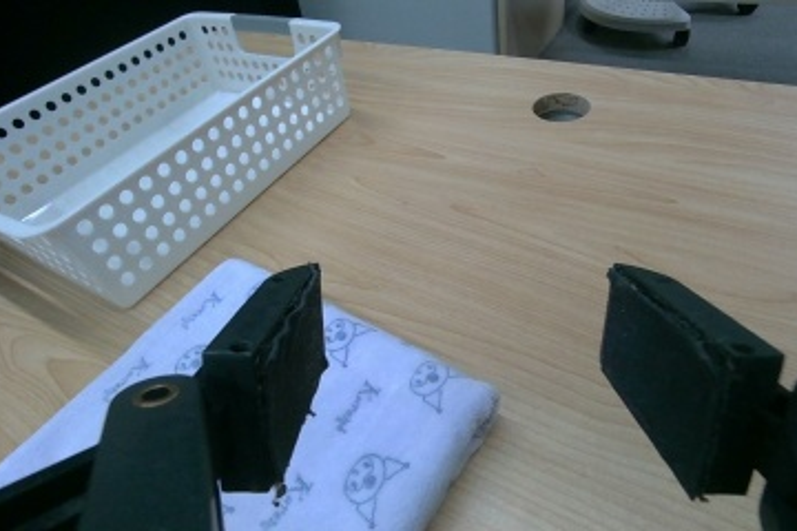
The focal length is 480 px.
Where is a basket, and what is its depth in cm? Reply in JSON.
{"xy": [114, 193], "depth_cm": 28.7}
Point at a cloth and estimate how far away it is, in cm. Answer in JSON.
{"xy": [395, 432], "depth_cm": 20.8}
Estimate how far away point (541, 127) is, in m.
0.41
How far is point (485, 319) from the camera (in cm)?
27.8
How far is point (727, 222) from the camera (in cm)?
30.2
